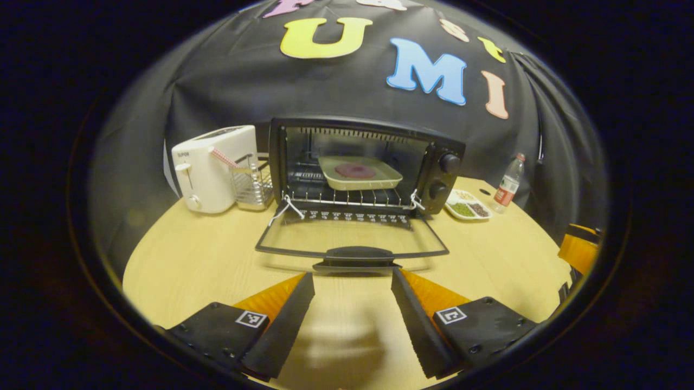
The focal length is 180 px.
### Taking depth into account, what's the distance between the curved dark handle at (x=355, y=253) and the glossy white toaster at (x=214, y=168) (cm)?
30.6

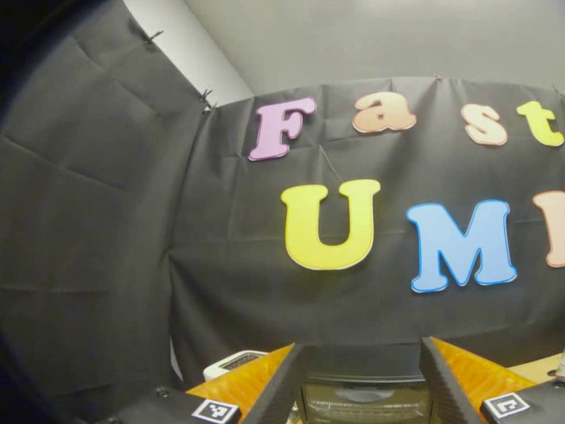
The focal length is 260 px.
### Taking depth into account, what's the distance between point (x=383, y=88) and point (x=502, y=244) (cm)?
97.6

